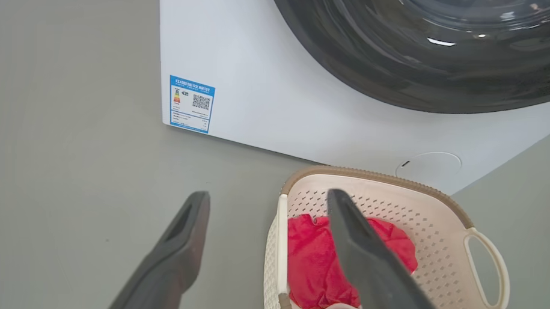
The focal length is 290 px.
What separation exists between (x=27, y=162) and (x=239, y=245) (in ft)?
1.132

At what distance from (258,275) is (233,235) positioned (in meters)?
0.073

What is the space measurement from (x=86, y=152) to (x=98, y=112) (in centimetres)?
8.4

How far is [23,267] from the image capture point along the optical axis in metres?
0.355

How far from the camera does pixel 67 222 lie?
15.78 inches

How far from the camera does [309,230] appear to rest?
0.465m

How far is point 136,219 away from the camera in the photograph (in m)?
0.431

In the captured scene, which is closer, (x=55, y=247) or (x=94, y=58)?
(x=55, y=247)

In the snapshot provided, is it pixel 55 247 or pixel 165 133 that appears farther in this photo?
pixel 165 133

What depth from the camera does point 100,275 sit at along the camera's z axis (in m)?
0.375

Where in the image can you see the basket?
(431, 219)

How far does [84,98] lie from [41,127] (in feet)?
0.280

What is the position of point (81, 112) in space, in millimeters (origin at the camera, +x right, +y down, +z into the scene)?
(-333, -72, 506)

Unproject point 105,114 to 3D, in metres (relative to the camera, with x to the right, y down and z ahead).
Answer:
(-0.297, -0.070, 0.518)

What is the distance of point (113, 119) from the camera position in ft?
1.696

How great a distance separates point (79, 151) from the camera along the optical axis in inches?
18.36

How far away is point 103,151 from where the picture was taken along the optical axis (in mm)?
478
